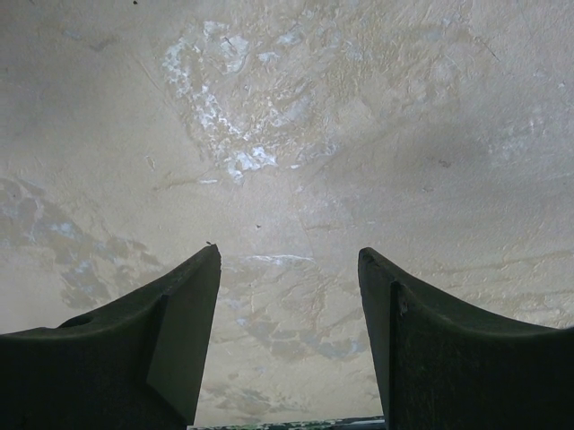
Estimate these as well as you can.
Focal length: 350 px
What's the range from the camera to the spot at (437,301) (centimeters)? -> 8.7cm
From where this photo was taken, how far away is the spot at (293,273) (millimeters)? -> 223mm
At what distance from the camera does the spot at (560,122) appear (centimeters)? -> 14.5cm
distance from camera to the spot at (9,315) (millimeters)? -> 340mm
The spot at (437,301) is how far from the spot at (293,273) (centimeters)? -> 14.1cm
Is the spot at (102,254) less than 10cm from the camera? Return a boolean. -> false
